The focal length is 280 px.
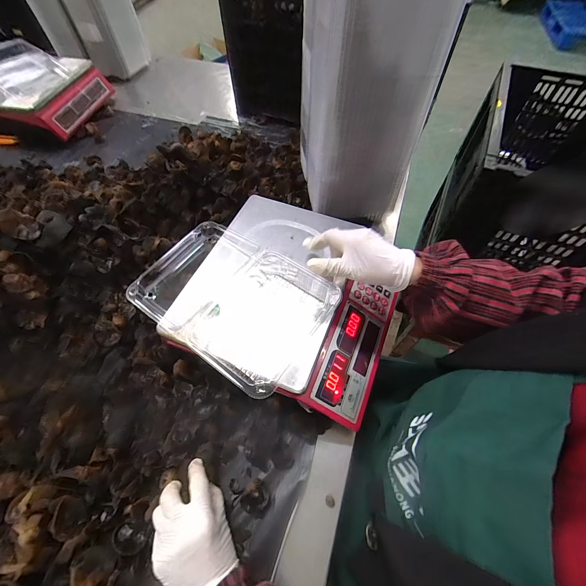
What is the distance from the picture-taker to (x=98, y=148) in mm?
867

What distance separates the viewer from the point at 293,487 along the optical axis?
0.373 metres

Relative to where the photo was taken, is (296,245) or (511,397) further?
(296,245)

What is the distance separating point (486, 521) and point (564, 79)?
818mm

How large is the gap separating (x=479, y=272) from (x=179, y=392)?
0.423m

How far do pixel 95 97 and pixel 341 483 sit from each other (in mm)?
1303

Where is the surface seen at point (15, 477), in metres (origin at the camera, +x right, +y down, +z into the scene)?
(-0.355, 0.236, 0.360)

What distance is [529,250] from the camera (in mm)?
488

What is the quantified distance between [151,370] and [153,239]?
0.253 m

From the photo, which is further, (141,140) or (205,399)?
(141,140)

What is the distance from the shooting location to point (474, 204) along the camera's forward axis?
0.466m

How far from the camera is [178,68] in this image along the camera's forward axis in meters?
1.205

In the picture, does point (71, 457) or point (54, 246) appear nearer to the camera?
point (71, 457)

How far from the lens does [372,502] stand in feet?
1.239

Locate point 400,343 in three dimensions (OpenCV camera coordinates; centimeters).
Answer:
(33.8, 15.9, 88.8)

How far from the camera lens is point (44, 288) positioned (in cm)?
44.0

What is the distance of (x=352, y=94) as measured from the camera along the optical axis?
439mm

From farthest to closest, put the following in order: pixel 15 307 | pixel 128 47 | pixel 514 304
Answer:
pixel 128 47 > pixel 15 307 > pixel 514 304

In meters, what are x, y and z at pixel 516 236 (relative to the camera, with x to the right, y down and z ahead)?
(0.380, -0.096, 0.480)

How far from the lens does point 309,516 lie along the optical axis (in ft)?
1.175

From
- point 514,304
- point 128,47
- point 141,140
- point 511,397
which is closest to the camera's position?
point 511,397

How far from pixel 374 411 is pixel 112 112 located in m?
1.180

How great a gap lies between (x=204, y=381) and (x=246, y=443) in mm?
106
